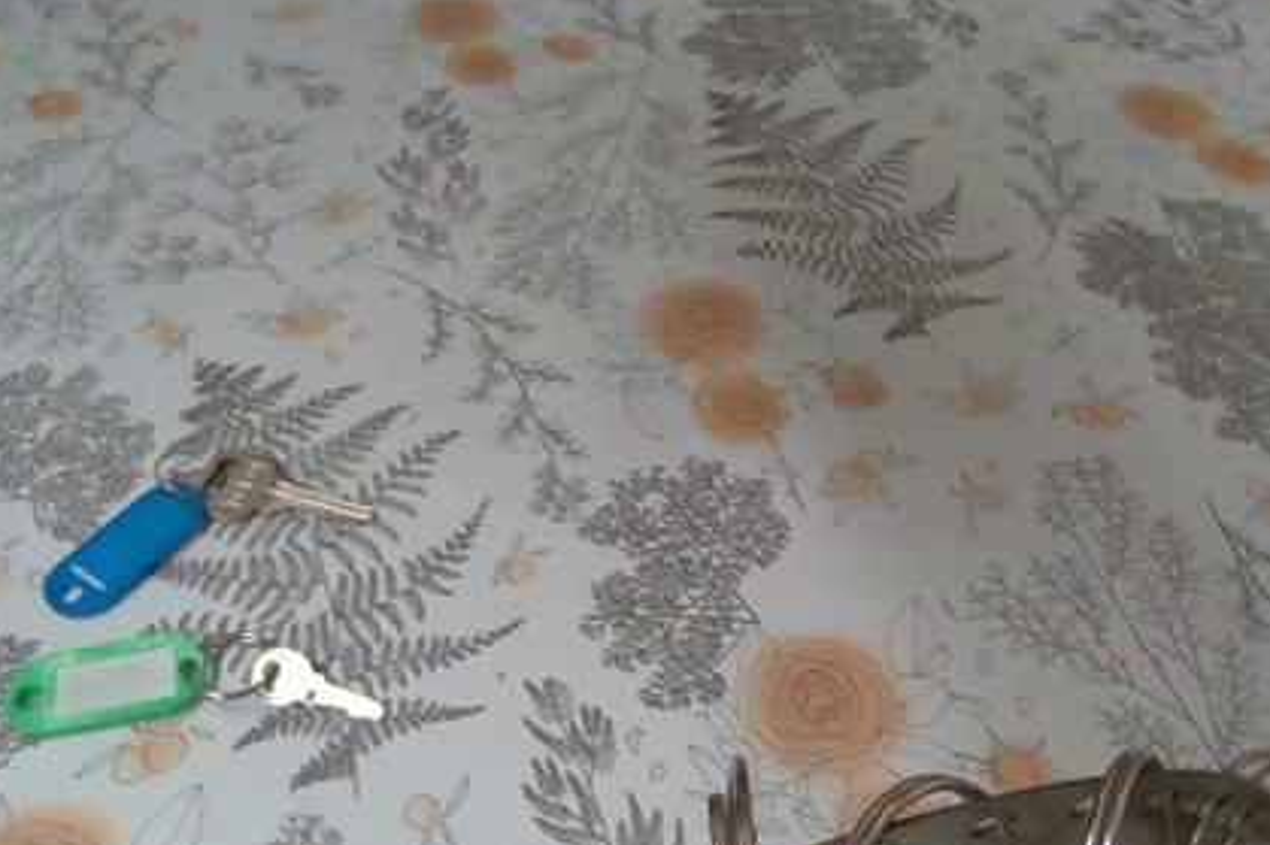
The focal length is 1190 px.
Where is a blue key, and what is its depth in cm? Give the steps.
Pixel: (101, 570)
Endpoints: (55, 610), (198, 489)
Size in pixels = sqrt((198 - 55)^2 + (610 - 489)^2) = 187 px
True size: about 4.9 cm
Depth = focal length * true size / size in pixels = 1190 * 4.9 / 187 = 31.2 cm
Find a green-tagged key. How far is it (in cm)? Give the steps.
Pixel: (150, 676)
Endpoints: (9, 705), (205, 665)
Size in pixels = sqrt((205 - 9)^2 + (705 - 665)^2) = 200 px
True size: about 4.8 cm
Depth = focal length * true size / size in pixels = 1190 * 4.8 / 200 = 28.6 cm
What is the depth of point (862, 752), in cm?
30.3
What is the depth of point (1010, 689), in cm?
31.7
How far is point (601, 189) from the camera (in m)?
0.442
